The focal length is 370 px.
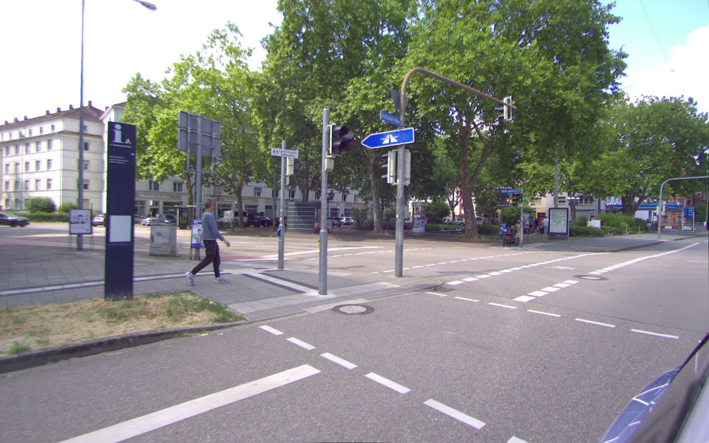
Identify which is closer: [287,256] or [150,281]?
[150,281]

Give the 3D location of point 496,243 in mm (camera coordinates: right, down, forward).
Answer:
(9525, 1599, 23724)

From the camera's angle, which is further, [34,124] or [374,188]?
[34,124]

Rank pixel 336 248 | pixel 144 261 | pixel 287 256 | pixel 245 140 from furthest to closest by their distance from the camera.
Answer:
pixel 245 140, pixel 336 248, pixel 287 256, pixel 144 261

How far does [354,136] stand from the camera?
7.31 metres

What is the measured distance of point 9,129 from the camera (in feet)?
213

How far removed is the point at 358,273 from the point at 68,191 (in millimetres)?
64752

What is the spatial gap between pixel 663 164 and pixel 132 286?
6131cm

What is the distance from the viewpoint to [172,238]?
1191cm

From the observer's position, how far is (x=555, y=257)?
562 inches

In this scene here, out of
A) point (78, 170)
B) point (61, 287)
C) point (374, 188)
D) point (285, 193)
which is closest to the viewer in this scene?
point (61, 287)

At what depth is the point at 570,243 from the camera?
2326 centimetres

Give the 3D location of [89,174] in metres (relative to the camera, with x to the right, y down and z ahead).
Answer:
(-41.76, -6.70, 58.80)

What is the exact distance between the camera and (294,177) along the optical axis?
5520 cm

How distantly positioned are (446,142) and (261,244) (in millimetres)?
22622

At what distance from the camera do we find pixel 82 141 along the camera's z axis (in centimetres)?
5843

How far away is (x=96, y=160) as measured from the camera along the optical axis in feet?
195

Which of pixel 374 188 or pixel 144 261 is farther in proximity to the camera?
pixel 374 188

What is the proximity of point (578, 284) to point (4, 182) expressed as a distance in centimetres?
8860

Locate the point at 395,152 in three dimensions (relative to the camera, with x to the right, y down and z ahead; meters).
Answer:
(3.64, -5.00, 29.33)

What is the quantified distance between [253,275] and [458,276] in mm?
5217

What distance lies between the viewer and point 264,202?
229ft

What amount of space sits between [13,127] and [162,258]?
251 feet
